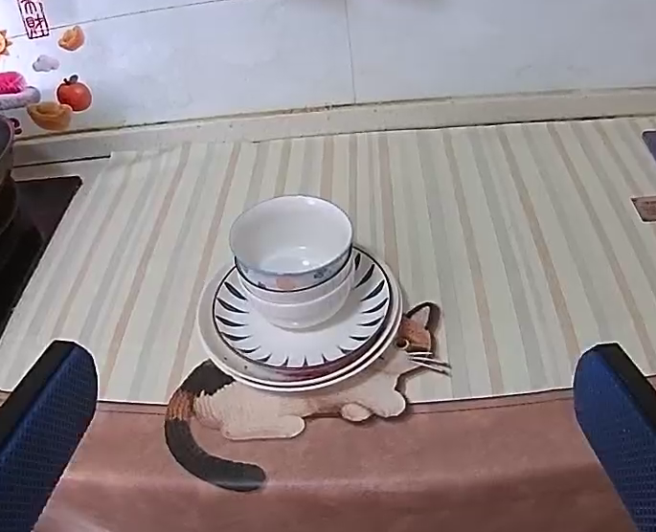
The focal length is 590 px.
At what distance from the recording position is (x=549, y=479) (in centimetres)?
47.3

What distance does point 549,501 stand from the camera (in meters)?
0.497

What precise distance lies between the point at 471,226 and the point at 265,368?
313mm

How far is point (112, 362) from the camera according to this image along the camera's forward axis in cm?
60.2

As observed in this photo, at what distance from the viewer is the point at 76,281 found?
27.54 inches

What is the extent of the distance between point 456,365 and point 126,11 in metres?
0.635

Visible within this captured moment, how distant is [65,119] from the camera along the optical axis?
2.867 feet

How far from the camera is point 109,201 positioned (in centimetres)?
81.0

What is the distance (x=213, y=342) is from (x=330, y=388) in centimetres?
12.0

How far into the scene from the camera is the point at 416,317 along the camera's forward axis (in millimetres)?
611

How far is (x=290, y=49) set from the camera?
78.9 cm

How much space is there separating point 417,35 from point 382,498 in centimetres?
59.7

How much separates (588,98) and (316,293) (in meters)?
0.575

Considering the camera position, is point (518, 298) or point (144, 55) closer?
point (518, 298)

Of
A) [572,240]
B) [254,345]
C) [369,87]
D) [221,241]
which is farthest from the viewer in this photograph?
[369,87]

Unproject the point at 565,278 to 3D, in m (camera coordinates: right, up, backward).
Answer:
(0.261, -0.020, -0.618)

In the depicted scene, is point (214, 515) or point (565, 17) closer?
point (214, 515)

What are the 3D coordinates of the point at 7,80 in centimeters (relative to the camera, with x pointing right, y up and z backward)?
(-52.2, 28.1, -81.9)

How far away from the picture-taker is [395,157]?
0.811 metres

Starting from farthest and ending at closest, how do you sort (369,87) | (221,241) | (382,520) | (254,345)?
(369,87), (221,241), (254,345), (382,520)

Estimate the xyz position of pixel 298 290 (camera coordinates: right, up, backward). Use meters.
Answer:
(-0.026, -0.022, -0.517)

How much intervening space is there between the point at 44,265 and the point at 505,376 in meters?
0.582

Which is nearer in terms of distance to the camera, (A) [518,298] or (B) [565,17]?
(A) [518,298]
